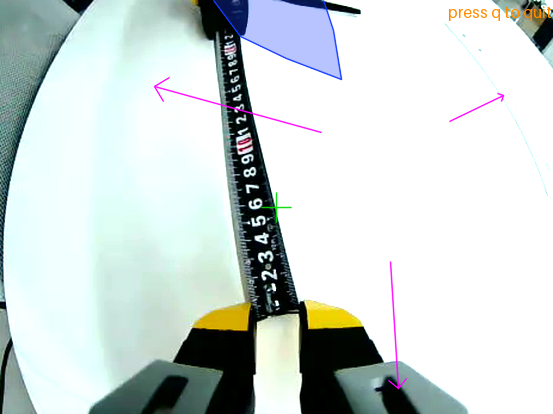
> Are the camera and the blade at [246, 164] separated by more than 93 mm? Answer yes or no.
yes
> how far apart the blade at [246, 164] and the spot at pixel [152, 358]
~135 mm
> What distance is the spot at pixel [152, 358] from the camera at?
~120 mm
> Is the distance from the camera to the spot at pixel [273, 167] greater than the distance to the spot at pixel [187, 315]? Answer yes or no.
yes
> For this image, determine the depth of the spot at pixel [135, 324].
~125 mm
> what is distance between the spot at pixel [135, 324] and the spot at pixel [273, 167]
~133 mm
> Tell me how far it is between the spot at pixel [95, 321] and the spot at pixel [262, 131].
~174 mm
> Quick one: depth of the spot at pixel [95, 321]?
~122 mm
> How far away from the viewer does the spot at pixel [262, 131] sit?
~165 mm
